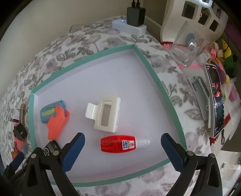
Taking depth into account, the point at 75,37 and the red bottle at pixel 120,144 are 39.1 cm apart.
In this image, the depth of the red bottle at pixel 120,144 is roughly 12.6 cm.
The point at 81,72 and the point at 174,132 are 23.4 cm apart.
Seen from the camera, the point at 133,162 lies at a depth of 13.8 cm.
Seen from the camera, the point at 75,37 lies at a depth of 25.2 cm.
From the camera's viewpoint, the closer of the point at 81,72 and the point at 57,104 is the point at 57,104.
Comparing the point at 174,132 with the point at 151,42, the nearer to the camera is the point at 174,132.
